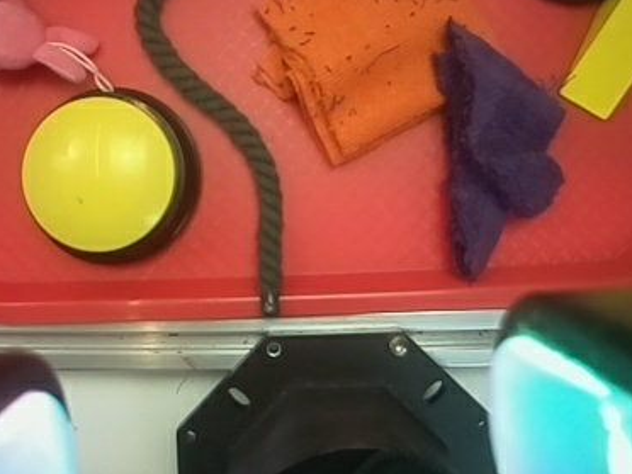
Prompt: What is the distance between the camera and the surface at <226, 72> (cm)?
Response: 28.4 cm

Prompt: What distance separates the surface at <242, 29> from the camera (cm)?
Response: 28.4 cm

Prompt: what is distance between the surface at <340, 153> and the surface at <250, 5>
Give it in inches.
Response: 3.6 in

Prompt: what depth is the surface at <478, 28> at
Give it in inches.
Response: 10.6 in

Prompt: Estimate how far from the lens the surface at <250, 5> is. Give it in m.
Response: 0.283 m

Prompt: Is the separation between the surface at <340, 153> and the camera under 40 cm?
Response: Yes

